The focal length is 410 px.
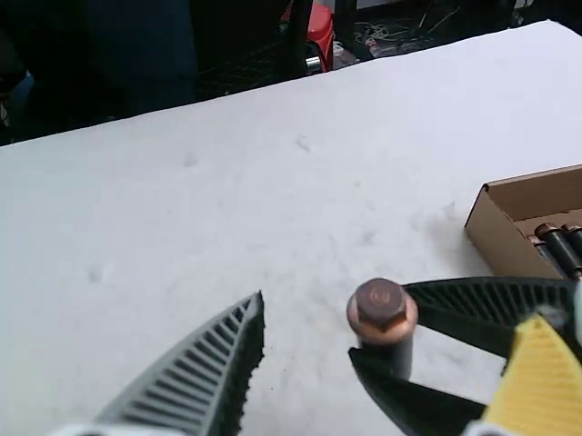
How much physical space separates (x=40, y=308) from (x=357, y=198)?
27.3cm

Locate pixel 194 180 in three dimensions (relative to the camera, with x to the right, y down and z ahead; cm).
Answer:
(-9.5, -3.8, 39.7)

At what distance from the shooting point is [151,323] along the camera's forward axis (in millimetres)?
301

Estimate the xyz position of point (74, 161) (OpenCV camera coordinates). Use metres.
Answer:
(-0.228, -0.061, 0.430)

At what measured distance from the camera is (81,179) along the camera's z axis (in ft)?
1.339

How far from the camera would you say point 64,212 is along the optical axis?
38.0 centimetres

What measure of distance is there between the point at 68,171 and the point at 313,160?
0.816 ft

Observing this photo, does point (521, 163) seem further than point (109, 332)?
Yes

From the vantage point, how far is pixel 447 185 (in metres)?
0.378

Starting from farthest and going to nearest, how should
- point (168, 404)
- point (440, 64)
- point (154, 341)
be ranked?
point (440, 64) > point (154, 341) > point (168, 404)

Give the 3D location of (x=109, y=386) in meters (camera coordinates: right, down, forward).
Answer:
(-0.121, 0.111, 0.273)

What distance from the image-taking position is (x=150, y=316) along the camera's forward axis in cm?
30.5

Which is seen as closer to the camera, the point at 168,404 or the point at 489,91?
the point at 168,404

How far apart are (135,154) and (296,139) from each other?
0.550ft

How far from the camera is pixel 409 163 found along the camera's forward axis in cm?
40.0

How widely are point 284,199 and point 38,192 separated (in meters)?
0.242

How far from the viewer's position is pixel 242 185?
1.275ft

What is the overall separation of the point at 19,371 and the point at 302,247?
22.3cm

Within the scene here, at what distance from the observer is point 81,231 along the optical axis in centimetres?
36.3

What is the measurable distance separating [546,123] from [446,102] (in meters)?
0.104

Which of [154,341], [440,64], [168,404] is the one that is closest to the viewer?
[168,404]

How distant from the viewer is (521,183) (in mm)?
320

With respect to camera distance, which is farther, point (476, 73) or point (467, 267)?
point (476, 73)
